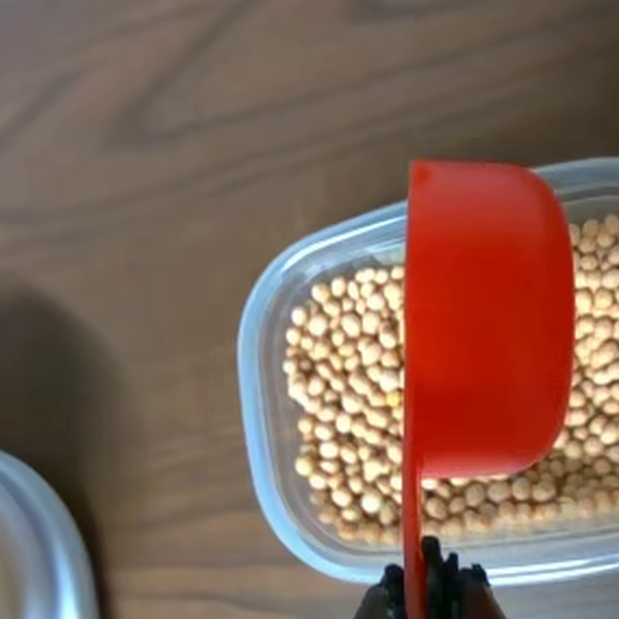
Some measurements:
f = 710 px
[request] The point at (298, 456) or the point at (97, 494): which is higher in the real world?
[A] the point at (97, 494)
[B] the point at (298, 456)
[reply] [B]
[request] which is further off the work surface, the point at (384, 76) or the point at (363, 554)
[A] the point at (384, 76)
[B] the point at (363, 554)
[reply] [B]
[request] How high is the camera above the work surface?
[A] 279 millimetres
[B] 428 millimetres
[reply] [A]
